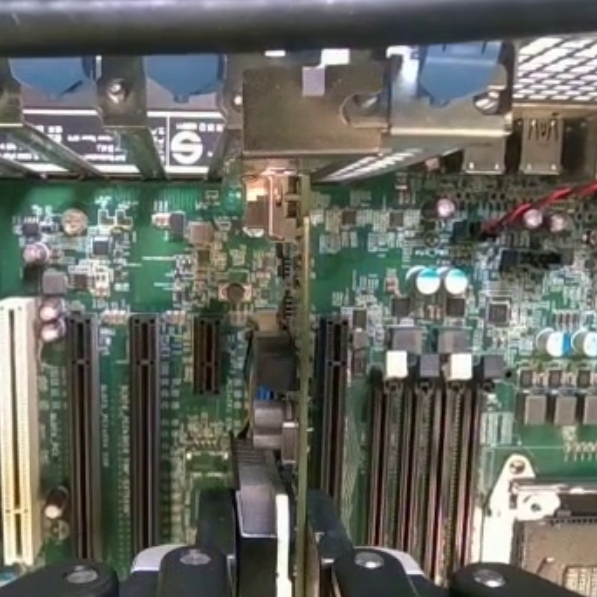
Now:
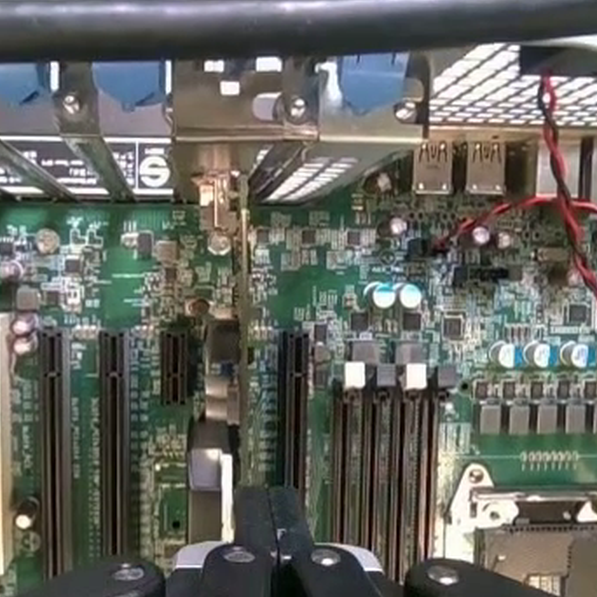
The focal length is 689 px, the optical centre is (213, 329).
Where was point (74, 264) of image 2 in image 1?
[102, 246]
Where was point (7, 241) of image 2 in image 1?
[33, 222]
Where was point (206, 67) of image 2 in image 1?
[267, 51]
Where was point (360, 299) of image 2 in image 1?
[402, 283]
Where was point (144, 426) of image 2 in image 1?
[175, 414]
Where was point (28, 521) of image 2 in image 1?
[57, 510]
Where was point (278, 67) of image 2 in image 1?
[346, 59]
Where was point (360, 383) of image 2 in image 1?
[402, 373]
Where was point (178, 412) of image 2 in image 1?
[211, 401]
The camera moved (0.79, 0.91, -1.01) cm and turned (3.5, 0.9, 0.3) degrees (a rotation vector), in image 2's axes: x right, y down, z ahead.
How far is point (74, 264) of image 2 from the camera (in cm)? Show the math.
In image 1: (102, 246)
Lens distortion: small
Corrected for the turn = (102, 246) rotated by (-3.5, -0.9, -0.3) degrees = (91, 289)
Disparity in y = 289 − 264 = 25 px
Pixels from centre = 289 − 329 = -40 px
Depth = (focal length × move down − pixels from centre × move ahead) ÷ disparity = (689 × 0.91 − (-40) × (-1.01)) ÷ 25 = (626.99 − 40.4) ÷ 25 = 586.59 ÷ 25 = 23.5 cm
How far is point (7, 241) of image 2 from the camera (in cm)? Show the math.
In image 1: (33, 222)
Lens distortion: small
Corrected for the turn = (33, 222) rotated by (-3.5, -0.9, -0.3) degrees = (22, 265)
Disparity in y = 265 − 241 = 24 px
Pixels from centre = 265 − 329 = -64 px
Depth = (focal length × move down − pixels from centre × move ahead) ÷ disparity = (689 × 0.91 − (-64) × (-1.01)) ÷ 24 = (626.99 − 64.64) ÷ 24 = 562.35 ÷ 24 = 23.4 cm
